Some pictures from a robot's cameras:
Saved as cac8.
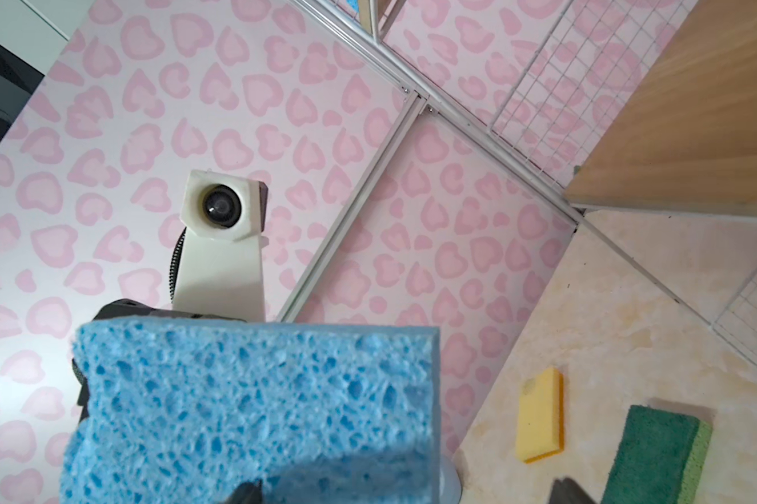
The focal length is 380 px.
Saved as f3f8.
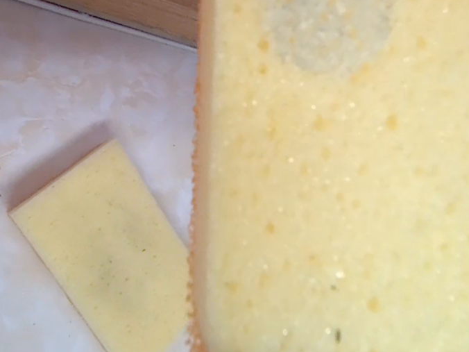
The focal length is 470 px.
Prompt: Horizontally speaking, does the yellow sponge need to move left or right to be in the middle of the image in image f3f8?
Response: right

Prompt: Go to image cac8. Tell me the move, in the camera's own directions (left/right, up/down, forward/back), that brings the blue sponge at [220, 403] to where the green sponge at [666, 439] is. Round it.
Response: 29 cm to the right, then 11 cm down, then 26 cm forward

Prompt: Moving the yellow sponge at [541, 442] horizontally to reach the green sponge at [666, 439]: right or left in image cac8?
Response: right

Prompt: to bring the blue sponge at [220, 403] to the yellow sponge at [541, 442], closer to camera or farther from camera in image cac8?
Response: farther

